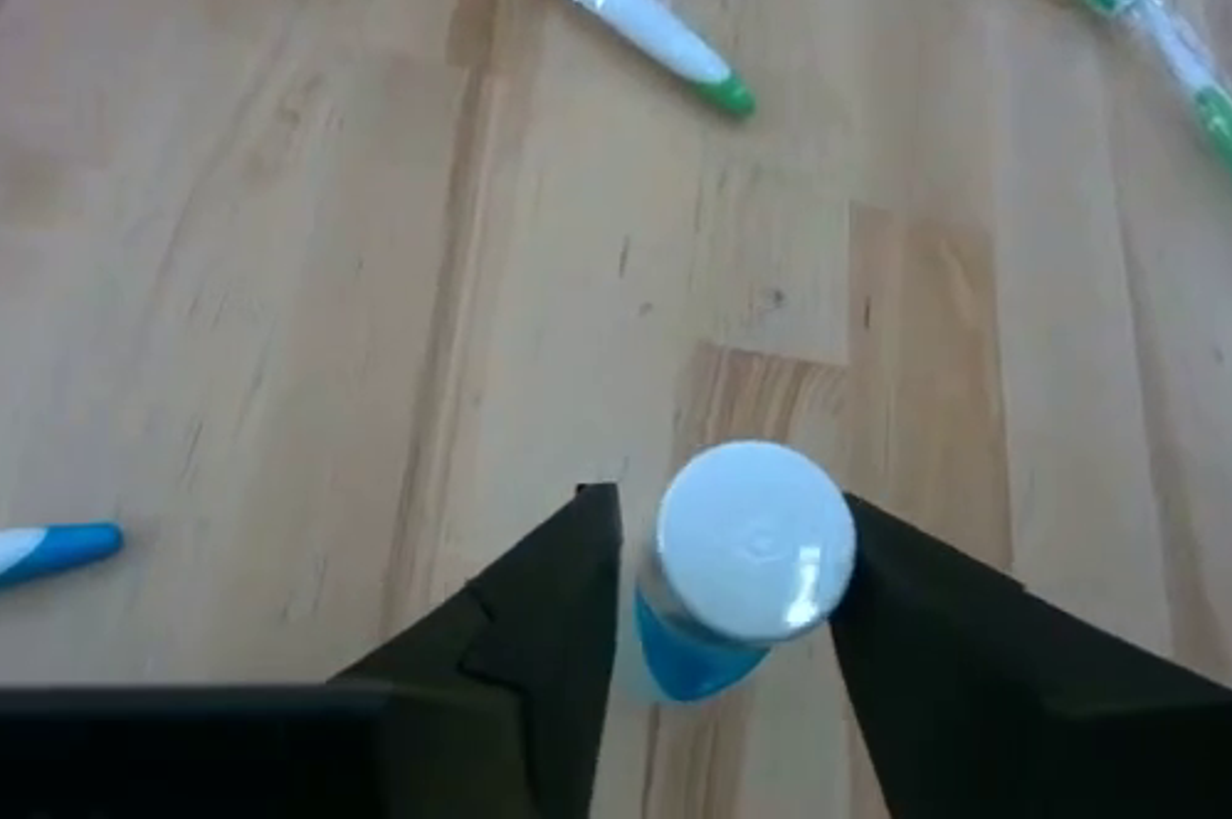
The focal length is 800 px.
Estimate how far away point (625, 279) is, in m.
0.20
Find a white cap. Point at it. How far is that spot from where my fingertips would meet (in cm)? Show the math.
Where the fingertips would meet: at (723, 522), depth ≈ 11.0 cm
White cap: at (754, 536), depth ≈ 8.8 cm
Ahead = object depth − fingertip depth = 8.8 − 11.0 = -2.2 cm
Right of the fingertips ≈ 0.1 cm
Down from the fingertips ≈ -0.2 cm
Total distance = √(ahead² + right² + down²) = √((-2.2)² + 0.1² + (-0.2)²) = 2.2 cm
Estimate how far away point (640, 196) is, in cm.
20.4
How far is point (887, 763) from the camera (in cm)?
8.4
